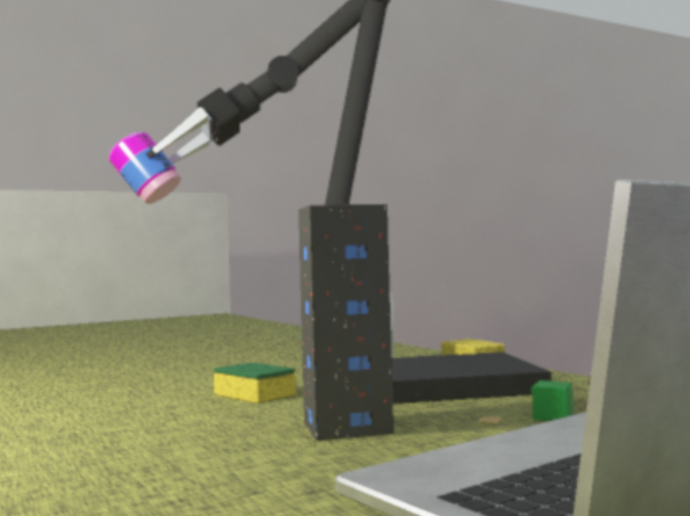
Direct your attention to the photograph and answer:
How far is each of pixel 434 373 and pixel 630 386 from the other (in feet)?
1.66

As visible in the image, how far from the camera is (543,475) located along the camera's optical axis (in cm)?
50.1

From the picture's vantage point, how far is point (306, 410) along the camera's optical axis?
71.3 centimetres

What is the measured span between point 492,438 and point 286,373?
321mm

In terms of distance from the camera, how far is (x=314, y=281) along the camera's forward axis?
0.66m

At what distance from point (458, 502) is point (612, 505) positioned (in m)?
0.12

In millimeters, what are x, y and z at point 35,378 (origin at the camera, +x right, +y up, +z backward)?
(-435, -169, -1078)

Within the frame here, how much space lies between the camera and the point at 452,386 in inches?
32.04

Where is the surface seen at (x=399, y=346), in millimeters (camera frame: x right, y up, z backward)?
(94, -151, -1268)

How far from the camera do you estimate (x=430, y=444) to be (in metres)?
0.64

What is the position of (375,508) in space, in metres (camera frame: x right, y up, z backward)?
(0.020, -0.161, -0.483)

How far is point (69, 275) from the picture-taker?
191.1 cm

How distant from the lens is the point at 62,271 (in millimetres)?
1904

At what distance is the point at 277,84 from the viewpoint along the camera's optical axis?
4.232 ft

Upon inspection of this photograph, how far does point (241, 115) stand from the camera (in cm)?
127.5
